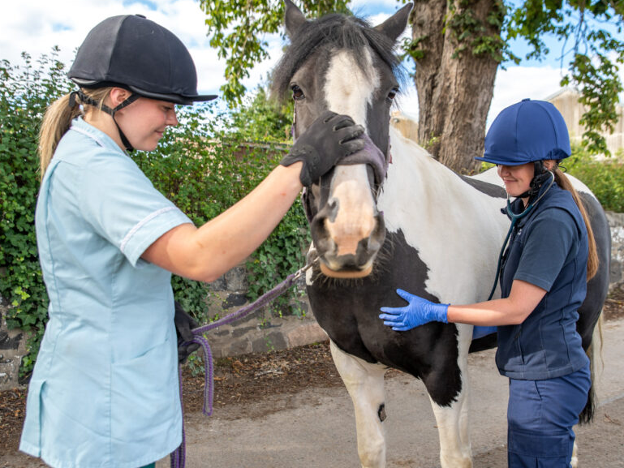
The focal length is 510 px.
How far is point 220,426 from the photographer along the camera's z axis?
373cm

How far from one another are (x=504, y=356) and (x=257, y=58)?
720 cm

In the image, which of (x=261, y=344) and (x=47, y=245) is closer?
(x=47, y=245)

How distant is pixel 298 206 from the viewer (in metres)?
5.14

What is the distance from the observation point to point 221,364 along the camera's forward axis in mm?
4845

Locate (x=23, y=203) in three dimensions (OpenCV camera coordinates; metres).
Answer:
(-2.18, -0.23, 3.99)

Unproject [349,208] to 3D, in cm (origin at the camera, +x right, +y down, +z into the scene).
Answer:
(11, -7, 147)

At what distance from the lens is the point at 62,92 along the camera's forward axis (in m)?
4.34

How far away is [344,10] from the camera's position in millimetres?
2345

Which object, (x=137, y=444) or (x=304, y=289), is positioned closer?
(x=137, y=444)

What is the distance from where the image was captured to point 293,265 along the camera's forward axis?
17.2 feet

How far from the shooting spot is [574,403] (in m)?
1.76

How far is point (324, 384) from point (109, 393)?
351 centimetres

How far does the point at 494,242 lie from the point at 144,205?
1.82 m

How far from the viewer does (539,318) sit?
1801 millimetres

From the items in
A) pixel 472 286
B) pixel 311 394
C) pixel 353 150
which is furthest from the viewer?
pixel 311 394

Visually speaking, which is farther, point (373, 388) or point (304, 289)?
point (304, 289)

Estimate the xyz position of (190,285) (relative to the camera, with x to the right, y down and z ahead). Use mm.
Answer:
(-1086, 468, 4616)

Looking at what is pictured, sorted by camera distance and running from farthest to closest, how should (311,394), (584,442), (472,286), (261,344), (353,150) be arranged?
(261,344) → (311,394) → (584,442) → (472,286) → (353,150)

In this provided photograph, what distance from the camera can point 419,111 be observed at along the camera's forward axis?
6781mm

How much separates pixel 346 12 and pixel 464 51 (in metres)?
4.34

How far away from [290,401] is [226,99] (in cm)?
528

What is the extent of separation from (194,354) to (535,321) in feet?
11.6
